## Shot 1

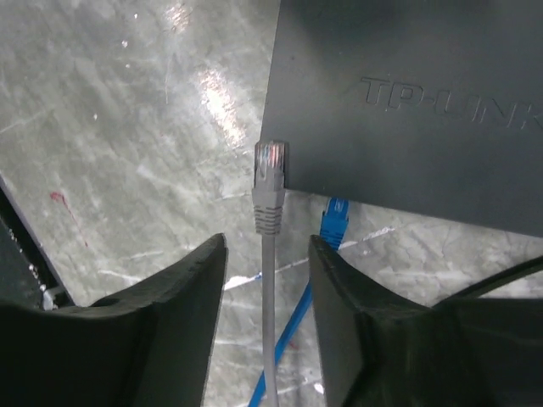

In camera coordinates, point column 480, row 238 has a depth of 6.9 inches.
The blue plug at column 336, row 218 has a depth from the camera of 6.6 inches.
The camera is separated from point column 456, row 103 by 5.5 inches.
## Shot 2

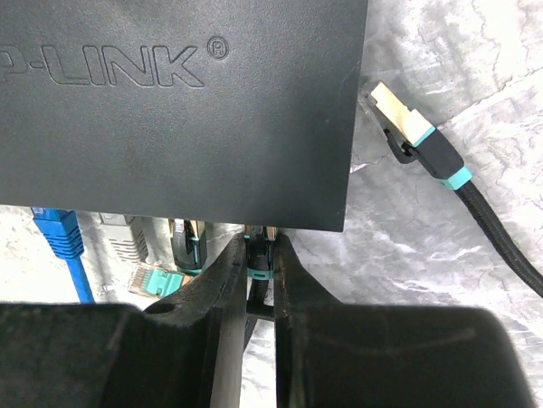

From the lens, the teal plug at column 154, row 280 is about 6.8 inches away.
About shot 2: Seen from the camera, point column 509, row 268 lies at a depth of 5.5 inches.
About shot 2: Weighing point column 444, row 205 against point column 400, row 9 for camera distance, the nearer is point column 400, row 9.
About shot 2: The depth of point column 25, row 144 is 4.3 inches.
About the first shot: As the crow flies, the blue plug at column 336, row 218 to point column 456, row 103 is 2.9 inches.
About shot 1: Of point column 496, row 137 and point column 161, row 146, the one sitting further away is point column 161, row 146.
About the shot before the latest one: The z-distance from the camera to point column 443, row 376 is 1.3 inches.
